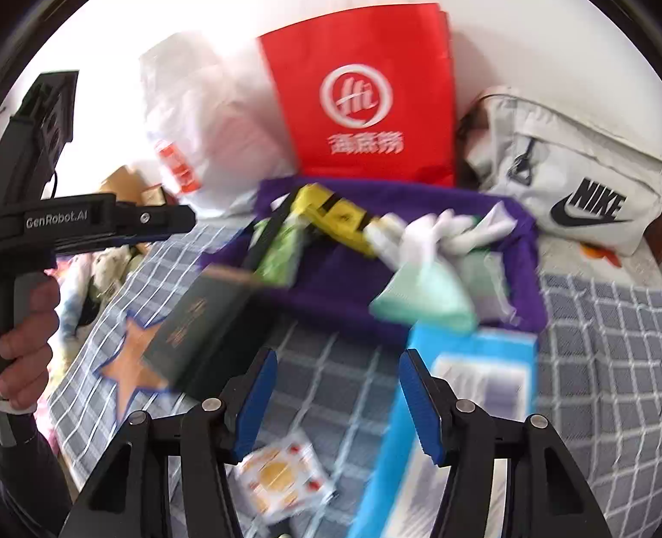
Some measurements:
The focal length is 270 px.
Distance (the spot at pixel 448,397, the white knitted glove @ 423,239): 17 cm
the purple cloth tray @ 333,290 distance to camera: 27 cm
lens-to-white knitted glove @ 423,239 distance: 23 cm
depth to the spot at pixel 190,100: 26 cm
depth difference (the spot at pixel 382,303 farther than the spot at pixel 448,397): 10 cm
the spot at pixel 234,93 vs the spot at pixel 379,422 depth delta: 16 cm
